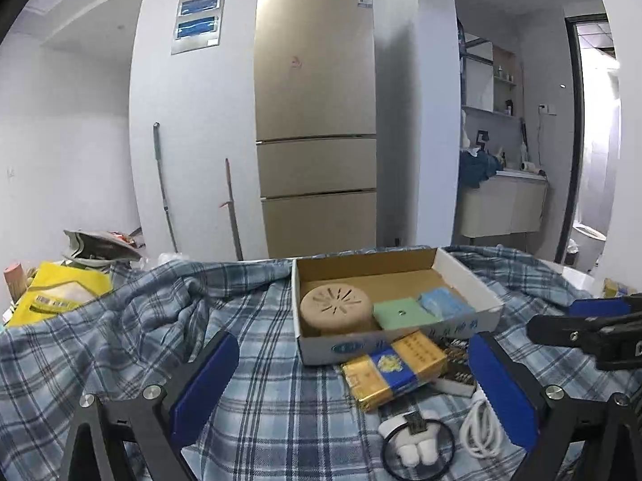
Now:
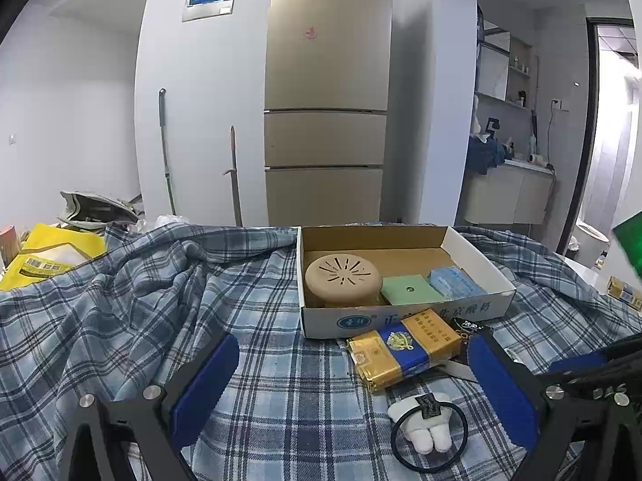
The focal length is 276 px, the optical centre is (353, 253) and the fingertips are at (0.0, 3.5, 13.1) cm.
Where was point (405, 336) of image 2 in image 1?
[395, 358]
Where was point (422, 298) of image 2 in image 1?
[412, 321]
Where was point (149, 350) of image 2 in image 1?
[159, 381]
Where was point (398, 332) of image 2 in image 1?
[388, 355]
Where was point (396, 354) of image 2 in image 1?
[386, 375]
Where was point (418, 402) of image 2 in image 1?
[405, 419]
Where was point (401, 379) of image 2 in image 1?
[392, 398]
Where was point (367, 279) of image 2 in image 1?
[358, 307]
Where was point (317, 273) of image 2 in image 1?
[311, 304]
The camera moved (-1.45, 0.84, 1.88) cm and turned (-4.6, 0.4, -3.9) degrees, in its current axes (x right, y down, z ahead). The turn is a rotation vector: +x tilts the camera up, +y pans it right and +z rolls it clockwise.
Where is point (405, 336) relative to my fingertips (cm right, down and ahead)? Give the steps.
Match in image 1: (395, 358)
Lens distortion: too large to triangulate
Depth by eye ≈ 22.4 cm
Right of the camera ≈ 4.4 cm
Down from the camera ≈ 7.0 cm
From the fingertips = (right, down, depth) - fingertips = (4.4, 7.0, 22.4) - (0.0, 3.5, 13.1) = (4.4, 3.5, 9.3) cm
Is that point where the fingertips would close? no
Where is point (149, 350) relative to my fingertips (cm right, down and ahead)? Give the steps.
Match in image 1: (159, 381)
Lens distortion: too large to triangulate
Depth by eye ≈ 18.2 cm
Right of the camera ≈ -18.0 cm
Down from the camera ≈ 8.6 cm
From the fingertips = (right, down, depth) - fingertips = (-18.0, 8.6, 18.2) - (0.0, 3.5, 13.1) = (-18.0, 5.1, 5.1) cm
Is that point where the fingertips would close? no
